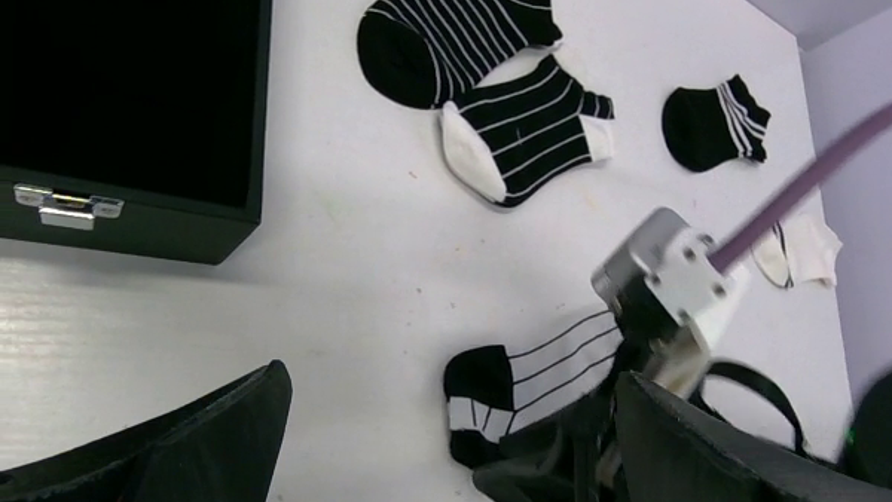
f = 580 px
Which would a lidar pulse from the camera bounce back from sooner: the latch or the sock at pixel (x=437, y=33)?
The latch.
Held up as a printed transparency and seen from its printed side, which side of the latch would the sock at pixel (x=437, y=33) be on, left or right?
Right.
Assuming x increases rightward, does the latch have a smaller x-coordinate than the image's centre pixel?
Yes.
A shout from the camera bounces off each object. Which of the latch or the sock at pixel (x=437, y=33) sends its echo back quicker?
The latch.
